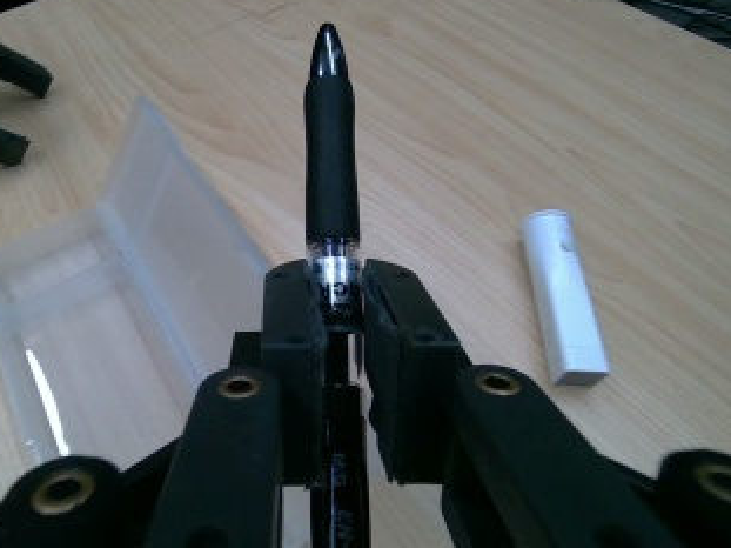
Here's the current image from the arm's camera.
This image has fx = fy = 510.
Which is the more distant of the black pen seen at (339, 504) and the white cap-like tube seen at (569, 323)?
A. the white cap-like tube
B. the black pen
A
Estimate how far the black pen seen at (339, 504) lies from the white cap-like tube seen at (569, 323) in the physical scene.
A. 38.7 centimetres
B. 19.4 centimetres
B
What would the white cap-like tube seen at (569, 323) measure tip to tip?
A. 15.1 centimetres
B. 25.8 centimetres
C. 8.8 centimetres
C
